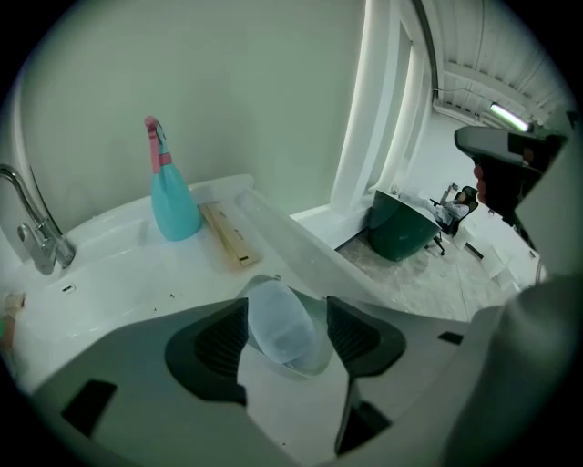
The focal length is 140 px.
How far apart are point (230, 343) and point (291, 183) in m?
0.757

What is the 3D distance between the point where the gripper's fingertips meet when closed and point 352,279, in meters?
0.092

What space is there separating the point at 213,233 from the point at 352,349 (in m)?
0.246

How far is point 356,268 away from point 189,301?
21.9 cm

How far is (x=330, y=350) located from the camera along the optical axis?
104mm

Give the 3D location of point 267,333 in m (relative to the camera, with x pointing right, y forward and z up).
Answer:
(-0.022, 0.107, -0.090)

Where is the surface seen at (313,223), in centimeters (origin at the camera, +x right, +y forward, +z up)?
(15.0, 92.3, 6.3)

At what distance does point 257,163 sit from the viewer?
0.546 meters

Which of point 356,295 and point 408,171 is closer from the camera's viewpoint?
point 356,295

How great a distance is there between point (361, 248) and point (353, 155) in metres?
0.990

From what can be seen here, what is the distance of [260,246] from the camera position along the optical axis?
0.692ft

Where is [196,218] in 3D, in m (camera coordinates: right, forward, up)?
(-0.174, 0.221, 0.027)

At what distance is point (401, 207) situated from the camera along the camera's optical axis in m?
0.934

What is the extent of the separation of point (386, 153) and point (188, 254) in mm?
1927

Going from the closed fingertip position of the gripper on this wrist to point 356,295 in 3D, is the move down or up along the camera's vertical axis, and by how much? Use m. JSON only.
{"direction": "down", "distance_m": 0.022}

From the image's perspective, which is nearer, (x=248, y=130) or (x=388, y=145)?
(x=248, y=130)

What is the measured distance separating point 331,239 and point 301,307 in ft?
3.257

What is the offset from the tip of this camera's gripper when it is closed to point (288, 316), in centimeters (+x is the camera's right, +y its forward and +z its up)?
(-1.1, 0.9, -2.5)

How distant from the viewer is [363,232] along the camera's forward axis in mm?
1588

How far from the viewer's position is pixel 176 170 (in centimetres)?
17.2

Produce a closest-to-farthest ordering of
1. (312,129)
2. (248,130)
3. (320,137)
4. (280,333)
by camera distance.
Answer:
(280,333)
(248,130)
(312,129)
(320,137)

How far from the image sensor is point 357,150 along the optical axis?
0.769m

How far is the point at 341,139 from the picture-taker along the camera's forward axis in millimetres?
762

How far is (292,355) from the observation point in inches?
3.86

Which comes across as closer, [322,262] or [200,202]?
[322,262]

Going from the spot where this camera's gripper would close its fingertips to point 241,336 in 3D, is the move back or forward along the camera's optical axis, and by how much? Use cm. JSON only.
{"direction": "back", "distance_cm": 3.2}

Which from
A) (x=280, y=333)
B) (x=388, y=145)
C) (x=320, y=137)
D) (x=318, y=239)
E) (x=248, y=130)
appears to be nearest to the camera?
(x=280, y=333)
